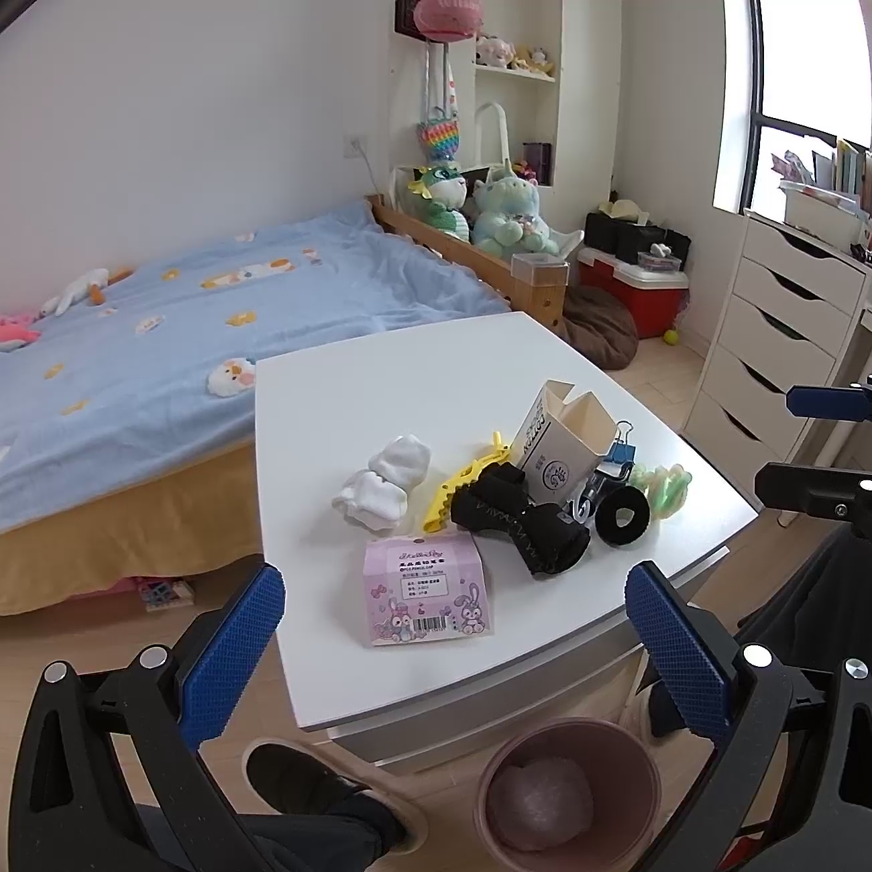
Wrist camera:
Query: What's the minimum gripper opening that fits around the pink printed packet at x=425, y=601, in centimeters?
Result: ~6.4 cm
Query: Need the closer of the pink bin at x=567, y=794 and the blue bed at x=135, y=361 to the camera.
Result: the pink bin
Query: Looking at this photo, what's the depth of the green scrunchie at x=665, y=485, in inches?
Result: ~9.6 in
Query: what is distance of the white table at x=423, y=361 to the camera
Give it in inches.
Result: ~16.3 in
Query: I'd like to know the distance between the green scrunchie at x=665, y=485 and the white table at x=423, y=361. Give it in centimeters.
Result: ~26.6 cm
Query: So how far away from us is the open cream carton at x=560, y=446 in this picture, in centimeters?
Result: ~23.5 cm
